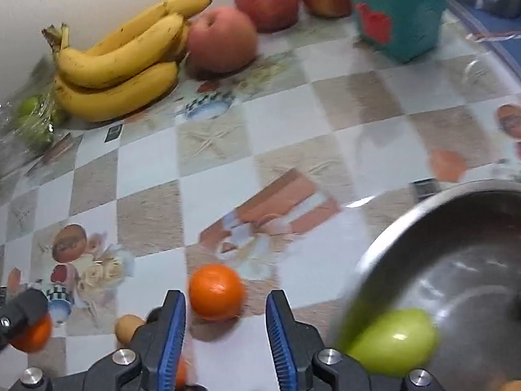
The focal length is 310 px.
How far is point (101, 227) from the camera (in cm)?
27.6
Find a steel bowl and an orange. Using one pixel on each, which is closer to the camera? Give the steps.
Steel bowl: pixel (465, 257), depth ≈ 15.7 cm
Orange: pixel (217, 293), depth ≈ 18.2 cm
Comparison: 15.7 < 18.2
Closer to the camera: steel bowl
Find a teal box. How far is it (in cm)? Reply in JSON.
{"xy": [401, 21], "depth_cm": 18.8}
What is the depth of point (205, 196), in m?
0.25
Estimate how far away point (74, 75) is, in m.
0.30
